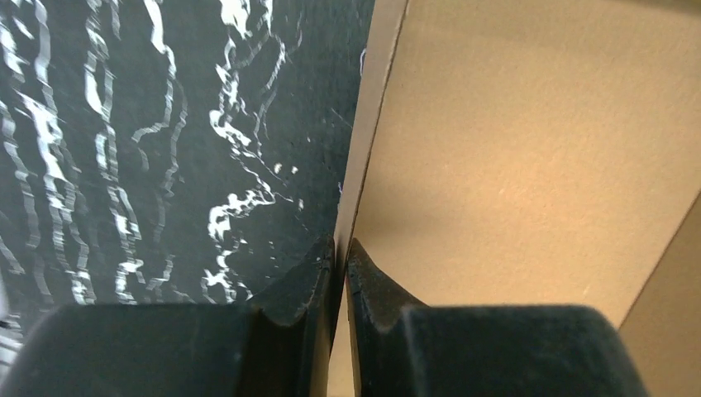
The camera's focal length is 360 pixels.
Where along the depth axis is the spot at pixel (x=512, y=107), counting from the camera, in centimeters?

16.5 centimeters.

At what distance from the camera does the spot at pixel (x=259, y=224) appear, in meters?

0.253 meters.

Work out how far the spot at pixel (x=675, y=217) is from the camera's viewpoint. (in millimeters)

182 millimeters.

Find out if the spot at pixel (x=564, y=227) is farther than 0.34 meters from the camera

No.

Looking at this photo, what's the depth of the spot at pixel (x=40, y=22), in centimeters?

24.3 centimeters.

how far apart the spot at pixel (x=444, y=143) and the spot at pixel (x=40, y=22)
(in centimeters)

28.4 centimeters.

